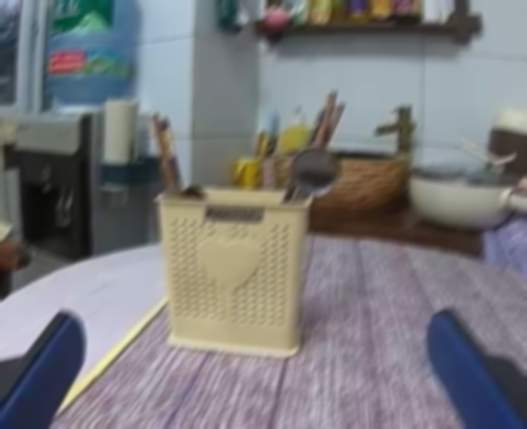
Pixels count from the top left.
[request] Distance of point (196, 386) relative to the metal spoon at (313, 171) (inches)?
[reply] 8.7 inches
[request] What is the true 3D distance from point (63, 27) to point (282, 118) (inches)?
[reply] 31.8 inches
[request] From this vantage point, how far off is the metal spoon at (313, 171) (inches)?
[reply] 15.3 inches
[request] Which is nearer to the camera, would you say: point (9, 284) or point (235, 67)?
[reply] point (9, 284)
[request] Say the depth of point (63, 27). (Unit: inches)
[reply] 40.4 inches
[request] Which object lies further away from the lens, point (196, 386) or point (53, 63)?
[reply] point (53, 63)
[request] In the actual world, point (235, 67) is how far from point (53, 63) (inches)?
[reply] 23.6 inches
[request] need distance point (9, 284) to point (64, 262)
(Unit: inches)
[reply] 17.6 inches
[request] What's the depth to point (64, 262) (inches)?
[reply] 43.9 inches
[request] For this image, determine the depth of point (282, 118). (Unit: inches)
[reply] 58.8 inches
